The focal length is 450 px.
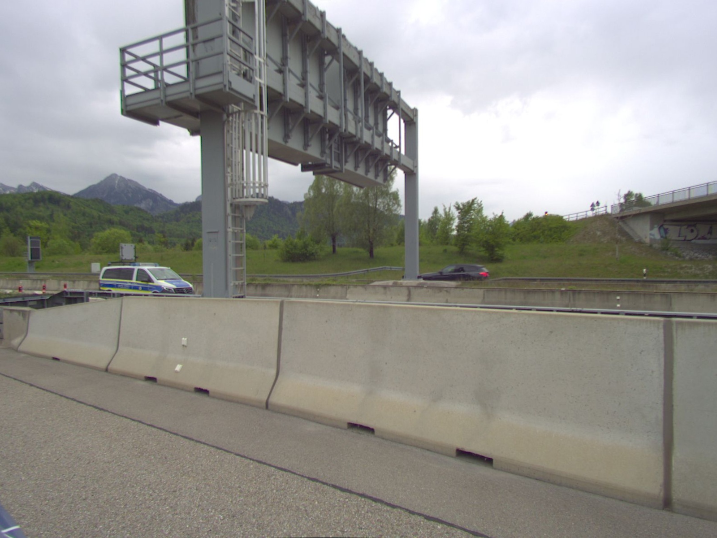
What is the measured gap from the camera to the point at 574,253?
172 feet

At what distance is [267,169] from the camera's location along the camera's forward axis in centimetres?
926

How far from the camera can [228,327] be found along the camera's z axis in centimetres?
541

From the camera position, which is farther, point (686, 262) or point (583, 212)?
point (583, 212)

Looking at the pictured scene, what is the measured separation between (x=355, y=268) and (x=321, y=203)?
11630 millimetres

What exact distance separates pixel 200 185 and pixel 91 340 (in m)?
3.66

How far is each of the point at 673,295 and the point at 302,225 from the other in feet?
147

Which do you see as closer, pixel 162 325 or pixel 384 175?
pixel 162 325

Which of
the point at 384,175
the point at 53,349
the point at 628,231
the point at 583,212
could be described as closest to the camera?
the point at 53,349

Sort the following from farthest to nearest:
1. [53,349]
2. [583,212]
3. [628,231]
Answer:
1. [583,212]
2. [628,231]
3. [53,349]

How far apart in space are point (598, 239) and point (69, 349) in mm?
60022

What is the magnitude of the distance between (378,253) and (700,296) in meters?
41.6

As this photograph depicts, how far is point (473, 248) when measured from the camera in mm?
54032

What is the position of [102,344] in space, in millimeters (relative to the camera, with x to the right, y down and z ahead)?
(-4176, 1196, 7035)

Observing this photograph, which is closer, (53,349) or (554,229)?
(53,349)

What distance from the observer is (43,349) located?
314 inches

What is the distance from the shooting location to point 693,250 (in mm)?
50359

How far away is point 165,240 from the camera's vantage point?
6480cm

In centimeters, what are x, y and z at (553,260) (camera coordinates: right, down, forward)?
(2145, -93, 5105)

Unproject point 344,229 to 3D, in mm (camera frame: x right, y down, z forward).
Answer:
(-1611, -4385, 51089)

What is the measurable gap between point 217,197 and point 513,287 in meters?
16.1

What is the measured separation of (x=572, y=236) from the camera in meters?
59.5

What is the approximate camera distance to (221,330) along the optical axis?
5.48 metres
